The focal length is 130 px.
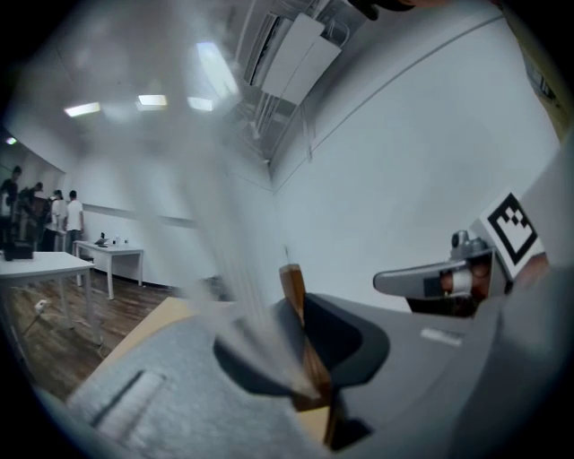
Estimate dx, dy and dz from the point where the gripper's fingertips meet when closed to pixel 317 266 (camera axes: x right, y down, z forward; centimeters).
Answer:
(18.4, 25.6, 92.4)

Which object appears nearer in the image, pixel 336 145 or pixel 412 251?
pixel 412 251

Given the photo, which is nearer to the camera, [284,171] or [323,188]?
[323,188]

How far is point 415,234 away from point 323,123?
143.5 cm

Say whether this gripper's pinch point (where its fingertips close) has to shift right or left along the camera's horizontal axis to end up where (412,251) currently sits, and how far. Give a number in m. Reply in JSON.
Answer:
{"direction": "right", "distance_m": 0.473}

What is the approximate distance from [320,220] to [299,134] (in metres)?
1.464

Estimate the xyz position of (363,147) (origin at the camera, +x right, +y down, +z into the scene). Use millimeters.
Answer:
(441, -505, 729)

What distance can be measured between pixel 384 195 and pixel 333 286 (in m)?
0.632

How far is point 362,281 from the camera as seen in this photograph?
2.126 feet

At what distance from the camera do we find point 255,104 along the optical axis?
1621 mm

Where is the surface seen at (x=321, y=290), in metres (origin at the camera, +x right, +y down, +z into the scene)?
(0.208, 0.473, 0.944)

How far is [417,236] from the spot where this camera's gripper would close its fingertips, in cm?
58.7

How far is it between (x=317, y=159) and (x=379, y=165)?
0.736m

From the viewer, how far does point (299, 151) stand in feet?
5.396

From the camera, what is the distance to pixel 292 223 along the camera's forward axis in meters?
1.558

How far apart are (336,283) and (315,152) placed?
1221 mm

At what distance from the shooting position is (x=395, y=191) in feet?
1.768

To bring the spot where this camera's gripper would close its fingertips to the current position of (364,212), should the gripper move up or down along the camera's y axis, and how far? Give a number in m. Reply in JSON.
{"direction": "up", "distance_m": 0.134}

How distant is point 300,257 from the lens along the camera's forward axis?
1.295 metres

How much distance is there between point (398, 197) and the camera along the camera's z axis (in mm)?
526

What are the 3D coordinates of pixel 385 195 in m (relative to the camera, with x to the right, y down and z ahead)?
(0.455, -0.157, 0.592)

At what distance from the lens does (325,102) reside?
1255 mm

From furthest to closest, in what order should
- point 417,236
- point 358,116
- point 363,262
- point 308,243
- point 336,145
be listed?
point 308,243 → point 336,145 → point 358,116 → point 363,262 → point 417,236

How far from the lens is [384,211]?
59.1 centimetres

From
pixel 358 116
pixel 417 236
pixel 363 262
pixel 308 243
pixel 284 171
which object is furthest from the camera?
pixel 284 171

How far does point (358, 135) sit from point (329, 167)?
0.336 metres

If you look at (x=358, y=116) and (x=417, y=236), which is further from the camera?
(x=358, y=116)
